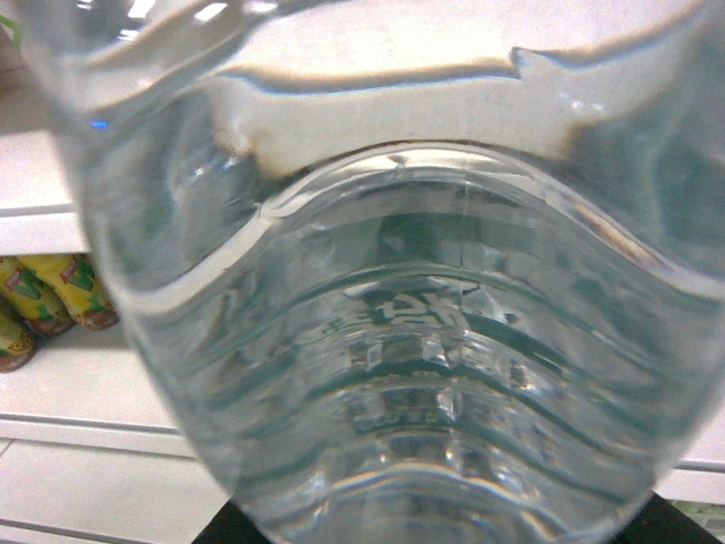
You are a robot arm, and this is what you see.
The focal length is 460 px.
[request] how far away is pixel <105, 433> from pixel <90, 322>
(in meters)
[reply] 0.185
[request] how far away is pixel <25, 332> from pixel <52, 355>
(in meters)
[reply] 0.048
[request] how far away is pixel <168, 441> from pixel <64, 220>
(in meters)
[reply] 0.312
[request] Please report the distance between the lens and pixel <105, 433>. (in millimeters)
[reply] 525
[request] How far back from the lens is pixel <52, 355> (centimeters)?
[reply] 63.4
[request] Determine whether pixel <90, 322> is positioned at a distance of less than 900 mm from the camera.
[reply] Yes
